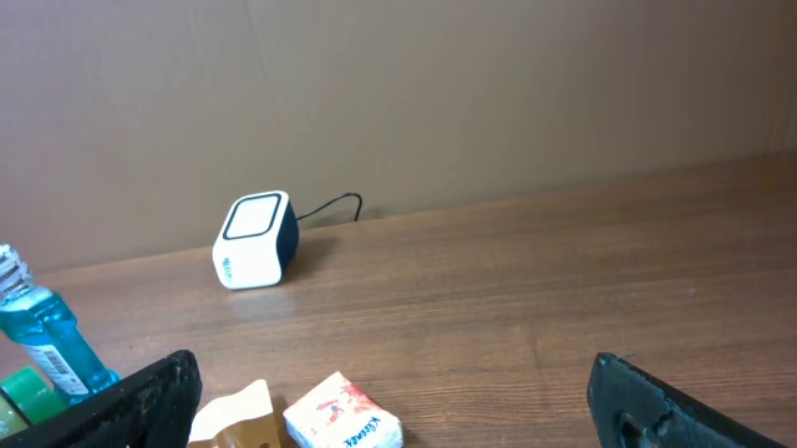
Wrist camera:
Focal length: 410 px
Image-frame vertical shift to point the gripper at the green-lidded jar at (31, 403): Down
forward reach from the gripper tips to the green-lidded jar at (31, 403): 0.16 m
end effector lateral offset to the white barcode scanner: Left: 0.18 m
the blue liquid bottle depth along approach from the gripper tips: 0.17 m
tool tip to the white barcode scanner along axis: 0.37 m
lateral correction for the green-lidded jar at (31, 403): Left
